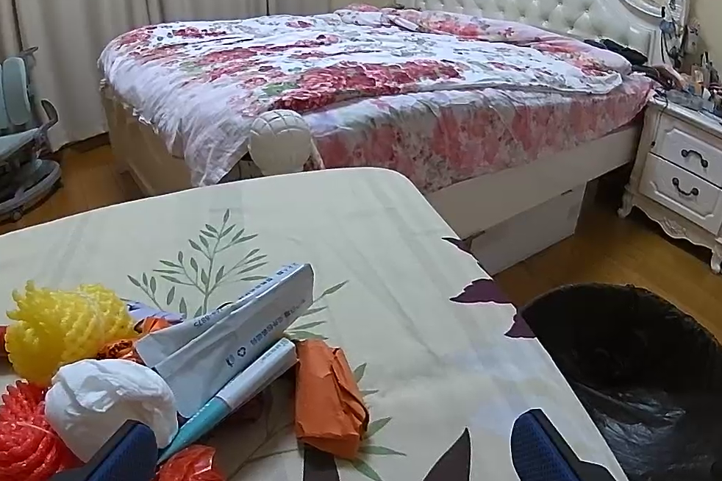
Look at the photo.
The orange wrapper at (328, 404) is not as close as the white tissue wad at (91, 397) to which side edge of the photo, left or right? Left
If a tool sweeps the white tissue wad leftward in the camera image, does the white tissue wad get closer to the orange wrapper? No
